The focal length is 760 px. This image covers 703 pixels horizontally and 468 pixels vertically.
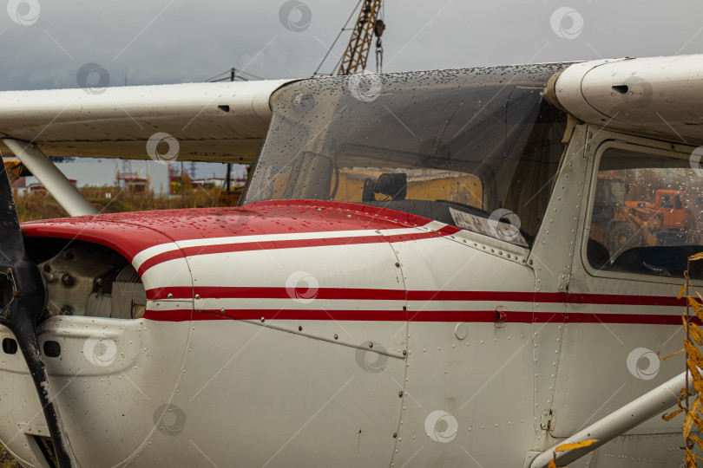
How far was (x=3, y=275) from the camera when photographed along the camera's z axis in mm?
2596

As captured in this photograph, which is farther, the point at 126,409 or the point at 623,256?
the point at 623,256

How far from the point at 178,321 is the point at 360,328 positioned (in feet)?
2.41

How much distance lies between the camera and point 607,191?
3.86 m

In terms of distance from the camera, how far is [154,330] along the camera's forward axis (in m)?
2.54

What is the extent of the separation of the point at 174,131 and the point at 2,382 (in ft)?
12.1

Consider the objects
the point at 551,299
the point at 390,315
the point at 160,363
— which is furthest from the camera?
the point at 551,299

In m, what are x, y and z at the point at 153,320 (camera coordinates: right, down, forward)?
(-0.67, 0.29, 2.54)

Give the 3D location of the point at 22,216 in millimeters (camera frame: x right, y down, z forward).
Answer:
(-7840, -424, 18016)

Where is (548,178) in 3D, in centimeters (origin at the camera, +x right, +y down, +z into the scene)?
(97, -27, 373)

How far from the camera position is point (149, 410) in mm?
2588

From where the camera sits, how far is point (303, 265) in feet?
9.48

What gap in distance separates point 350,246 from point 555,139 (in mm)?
1360

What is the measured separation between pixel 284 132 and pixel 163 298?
1985 millimetres

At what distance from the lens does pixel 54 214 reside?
21.1 m

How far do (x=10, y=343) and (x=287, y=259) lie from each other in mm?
1038

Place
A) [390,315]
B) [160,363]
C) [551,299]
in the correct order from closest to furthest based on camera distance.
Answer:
1. [160,363]
2. [390,315]
3. [551,299]

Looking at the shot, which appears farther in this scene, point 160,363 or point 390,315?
point 390,315

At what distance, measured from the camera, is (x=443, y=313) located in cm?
320

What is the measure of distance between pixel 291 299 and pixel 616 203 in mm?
1976

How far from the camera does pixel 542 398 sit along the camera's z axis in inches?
141

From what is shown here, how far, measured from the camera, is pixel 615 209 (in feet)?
12.8

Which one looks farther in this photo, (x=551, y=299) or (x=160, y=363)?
(x=551, y=299)
